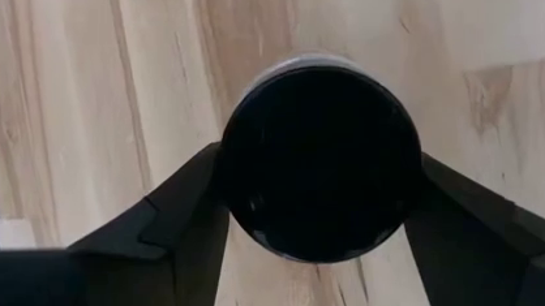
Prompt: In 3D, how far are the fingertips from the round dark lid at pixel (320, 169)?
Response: 19 mm

